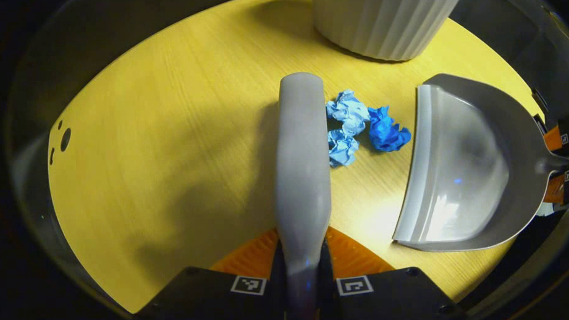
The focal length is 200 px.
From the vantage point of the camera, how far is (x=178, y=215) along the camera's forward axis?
0.529ft

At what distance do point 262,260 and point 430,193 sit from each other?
165 mm

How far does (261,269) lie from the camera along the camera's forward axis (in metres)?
0.091

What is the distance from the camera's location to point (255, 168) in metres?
0.171

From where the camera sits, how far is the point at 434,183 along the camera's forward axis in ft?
0.510

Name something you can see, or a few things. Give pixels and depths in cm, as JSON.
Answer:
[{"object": "crumpled blue paper scraps", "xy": [362, 126], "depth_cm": 16.4}, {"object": "grey plastic broom", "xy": [303, 160], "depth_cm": 11.8}]

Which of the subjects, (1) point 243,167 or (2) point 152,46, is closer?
(1) point 243,167

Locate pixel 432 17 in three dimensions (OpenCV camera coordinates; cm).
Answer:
(15.2, -16.4, 10.7)

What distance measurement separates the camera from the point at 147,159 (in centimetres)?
17.7

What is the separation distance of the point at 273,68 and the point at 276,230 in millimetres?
187

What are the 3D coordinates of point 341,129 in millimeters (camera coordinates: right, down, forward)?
(50, -30, 166)

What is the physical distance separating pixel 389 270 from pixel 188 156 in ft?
0.623

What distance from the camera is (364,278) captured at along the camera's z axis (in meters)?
0.071

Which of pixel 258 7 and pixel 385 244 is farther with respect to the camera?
pixel 258 7

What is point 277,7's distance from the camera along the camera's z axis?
24.8 centimetres

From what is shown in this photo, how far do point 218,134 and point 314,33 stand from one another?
8.03 inches

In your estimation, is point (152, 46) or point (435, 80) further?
point (152, 46)

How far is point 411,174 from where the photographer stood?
161 mm
